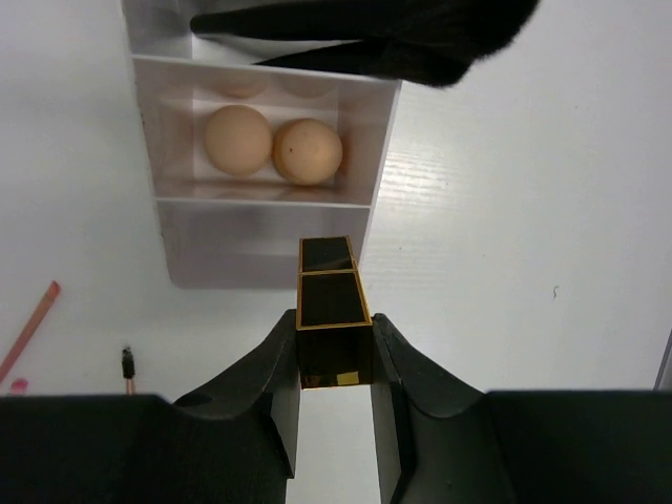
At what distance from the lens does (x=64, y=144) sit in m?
0.236

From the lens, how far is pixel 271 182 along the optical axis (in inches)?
10.19

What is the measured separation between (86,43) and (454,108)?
222 millimetres

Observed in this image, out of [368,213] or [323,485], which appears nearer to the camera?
[368,213]

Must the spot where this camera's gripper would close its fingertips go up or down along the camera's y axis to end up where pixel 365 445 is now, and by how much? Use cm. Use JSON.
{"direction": "down", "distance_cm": 12.6}

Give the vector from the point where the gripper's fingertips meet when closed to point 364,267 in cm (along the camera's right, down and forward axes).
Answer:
(1.8, -1.5, 14.1)

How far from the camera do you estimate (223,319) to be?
27.9 cm

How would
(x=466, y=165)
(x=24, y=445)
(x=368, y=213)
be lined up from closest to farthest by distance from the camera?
(x=24, y=445) → (x=368, y=213) → (x=466, y=165)

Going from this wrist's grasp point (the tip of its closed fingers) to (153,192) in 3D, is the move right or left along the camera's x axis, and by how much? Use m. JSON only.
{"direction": "left", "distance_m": 0.073}

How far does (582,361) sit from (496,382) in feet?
0.266

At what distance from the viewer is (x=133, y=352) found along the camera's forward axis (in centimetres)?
27.3

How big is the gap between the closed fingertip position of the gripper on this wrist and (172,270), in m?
0.093

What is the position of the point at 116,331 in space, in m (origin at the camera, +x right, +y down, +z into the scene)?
(-0.148, 0.048, 0.267)

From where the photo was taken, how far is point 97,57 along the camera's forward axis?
0.748 ft

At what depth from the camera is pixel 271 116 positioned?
25.0cm

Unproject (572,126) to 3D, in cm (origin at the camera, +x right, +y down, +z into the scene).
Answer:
(16.4, -9.4, 29.3)

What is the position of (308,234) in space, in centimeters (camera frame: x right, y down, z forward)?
(-2.3, -1.5, 27.1)

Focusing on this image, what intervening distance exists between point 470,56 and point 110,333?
0.263 m

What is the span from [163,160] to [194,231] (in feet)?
0.281

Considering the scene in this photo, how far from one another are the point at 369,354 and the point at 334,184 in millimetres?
145

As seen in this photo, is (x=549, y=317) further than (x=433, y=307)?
Yes

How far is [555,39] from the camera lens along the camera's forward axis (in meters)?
0.275

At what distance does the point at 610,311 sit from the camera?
342mm

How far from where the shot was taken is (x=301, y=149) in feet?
0.689

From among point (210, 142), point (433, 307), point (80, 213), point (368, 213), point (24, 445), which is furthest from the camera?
point (433, 307)

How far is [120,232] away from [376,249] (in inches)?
6.48

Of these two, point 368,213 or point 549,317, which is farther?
point 549,317
